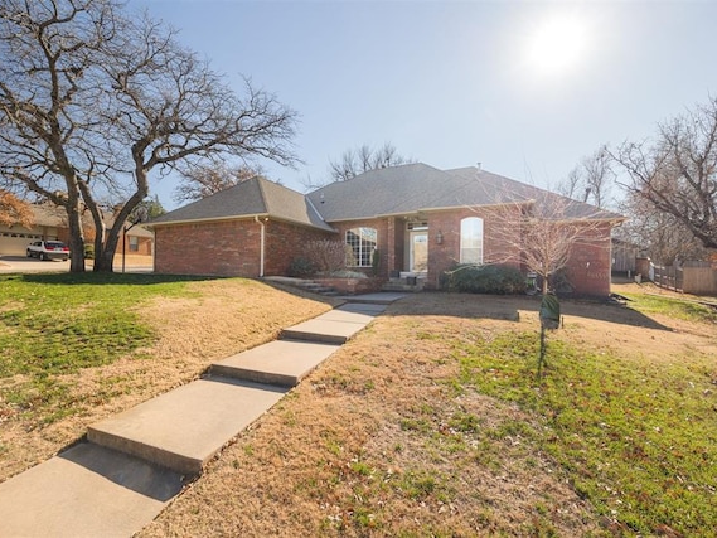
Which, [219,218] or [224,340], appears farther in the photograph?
[219,218]

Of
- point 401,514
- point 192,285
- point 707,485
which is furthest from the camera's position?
point 192,285

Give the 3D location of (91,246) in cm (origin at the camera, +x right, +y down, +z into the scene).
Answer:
(-2548, -214, 2975)

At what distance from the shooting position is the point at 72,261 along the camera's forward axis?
12616mm

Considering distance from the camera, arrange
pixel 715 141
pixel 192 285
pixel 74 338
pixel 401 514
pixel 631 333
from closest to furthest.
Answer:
pixel 401 514 < pixel 74 338 < pixel 631 333 < pixel 192 285 < pixel 715 141

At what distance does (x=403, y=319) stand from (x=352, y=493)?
5.17m

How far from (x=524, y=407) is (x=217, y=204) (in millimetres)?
14102

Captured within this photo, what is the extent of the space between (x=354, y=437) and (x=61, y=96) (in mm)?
14607

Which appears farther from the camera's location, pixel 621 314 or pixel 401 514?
pixel 621 314

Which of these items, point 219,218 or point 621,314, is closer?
point 621,314

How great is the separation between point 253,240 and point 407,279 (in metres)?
6.68

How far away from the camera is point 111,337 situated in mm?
5365

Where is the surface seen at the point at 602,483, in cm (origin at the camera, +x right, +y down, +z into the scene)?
(209, 184, 290)

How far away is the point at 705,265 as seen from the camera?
70.3 ft

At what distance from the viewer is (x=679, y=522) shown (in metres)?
2.62

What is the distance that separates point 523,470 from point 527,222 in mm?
7666

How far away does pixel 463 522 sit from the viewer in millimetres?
2429

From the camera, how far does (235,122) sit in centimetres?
1374

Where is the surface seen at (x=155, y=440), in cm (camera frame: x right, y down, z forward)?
(-197, 166, 305)

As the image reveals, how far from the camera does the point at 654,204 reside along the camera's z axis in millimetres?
14804

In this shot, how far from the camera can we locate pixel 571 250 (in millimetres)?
13832

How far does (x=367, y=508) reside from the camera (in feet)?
8.18

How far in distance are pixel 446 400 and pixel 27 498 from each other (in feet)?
13.0
